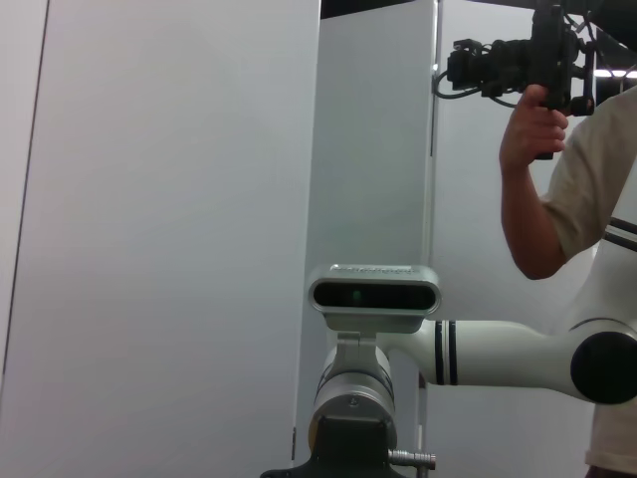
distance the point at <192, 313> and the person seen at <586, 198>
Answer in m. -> I'd say 0.611 metres.
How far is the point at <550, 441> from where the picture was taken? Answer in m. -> It's about 1.262 metres away.
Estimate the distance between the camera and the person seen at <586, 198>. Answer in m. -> 0.925 metres or so.
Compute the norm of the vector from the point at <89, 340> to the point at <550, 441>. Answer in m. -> 0.944 metres
